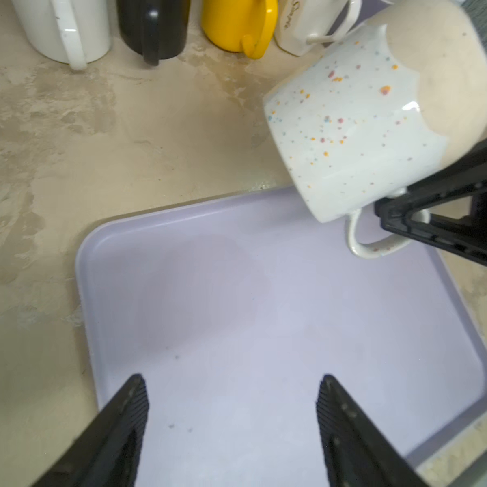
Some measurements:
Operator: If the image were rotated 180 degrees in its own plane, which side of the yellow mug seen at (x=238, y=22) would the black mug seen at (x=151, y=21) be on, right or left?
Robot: Right.
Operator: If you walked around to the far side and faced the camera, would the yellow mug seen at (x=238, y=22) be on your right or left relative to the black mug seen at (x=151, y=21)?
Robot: Left.
